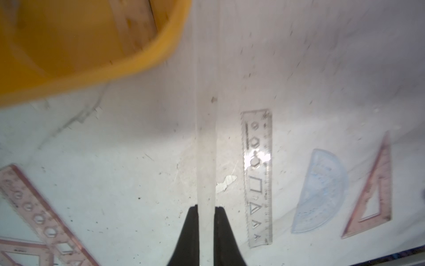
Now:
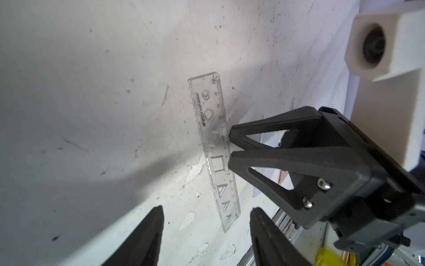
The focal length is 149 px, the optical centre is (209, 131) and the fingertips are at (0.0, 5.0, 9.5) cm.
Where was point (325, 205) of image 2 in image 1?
out of view
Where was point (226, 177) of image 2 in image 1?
[261, 200]
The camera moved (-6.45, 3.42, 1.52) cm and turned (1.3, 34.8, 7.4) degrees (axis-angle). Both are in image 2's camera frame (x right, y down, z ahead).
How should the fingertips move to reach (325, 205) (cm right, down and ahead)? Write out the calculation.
Match in image 1: out of view, so can't triangulate
Estimated depth ~ 10.7 cm
Right of the camera ~ 8.4 cm
Down from the camera ~ 5.0 cm
From the fingertips = (right, down, depth) - fingertips = (8.4, 5.0, 10.7) - (0.0, 5.0, 9.5) = (8.4, 0.0, 1.2) cm
Between the fingers? no
